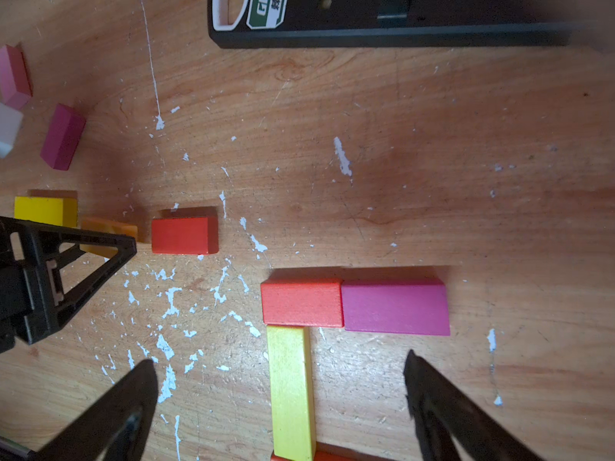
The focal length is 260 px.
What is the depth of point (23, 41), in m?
0.33
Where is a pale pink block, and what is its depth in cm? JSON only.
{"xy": [12, 76], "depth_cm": 30.7}
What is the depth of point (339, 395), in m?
0.19
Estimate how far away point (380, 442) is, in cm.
17.7
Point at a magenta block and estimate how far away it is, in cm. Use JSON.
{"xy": [395, 305], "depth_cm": 16.0}
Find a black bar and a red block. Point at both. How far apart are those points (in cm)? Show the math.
Black bar: at (388, 33), depth ≈ 16.2 cm
Red block: at (300, 303), depth ≈ 18.2 cm
Gap in the image plane ≈ 17.1 cm
Depth gap = 18.2 - 16.2 = 2.0 cm
Distance = √(gap in the image plane² + depth gap²) = √(17.1² + 2.0²) = 17.2 cm
